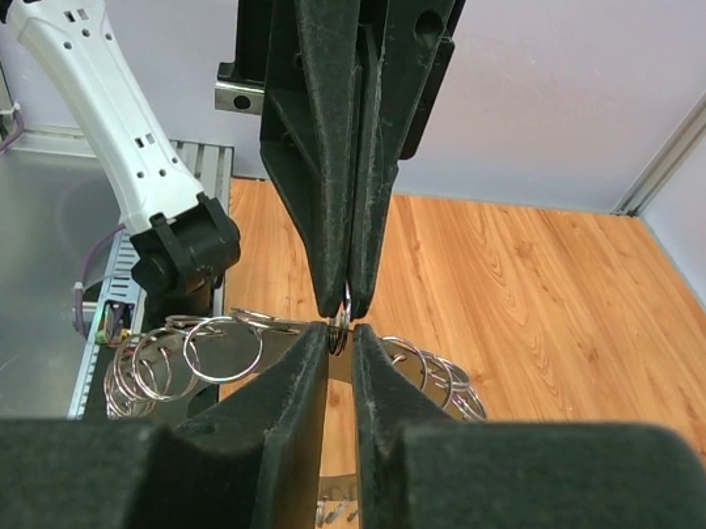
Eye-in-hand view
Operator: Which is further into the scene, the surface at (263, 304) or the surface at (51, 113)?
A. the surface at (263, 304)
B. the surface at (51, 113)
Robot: B. the surface at (51, 113)
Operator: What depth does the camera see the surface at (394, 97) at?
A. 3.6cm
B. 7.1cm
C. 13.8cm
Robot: C. 13.8cm
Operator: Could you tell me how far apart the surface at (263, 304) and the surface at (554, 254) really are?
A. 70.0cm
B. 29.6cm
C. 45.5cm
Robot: C. 45.5cm
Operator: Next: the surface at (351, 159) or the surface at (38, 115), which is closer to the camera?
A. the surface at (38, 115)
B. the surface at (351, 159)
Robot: B. the surface at (351, 159)
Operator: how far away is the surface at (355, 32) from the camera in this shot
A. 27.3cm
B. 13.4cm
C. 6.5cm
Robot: B. 13.4cm
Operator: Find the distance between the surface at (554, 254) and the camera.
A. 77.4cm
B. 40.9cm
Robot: A. 77.4cm
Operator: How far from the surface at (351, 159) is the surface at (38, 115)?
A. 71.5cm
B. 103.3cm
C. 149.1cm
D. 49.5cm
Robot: A. 71.5cm
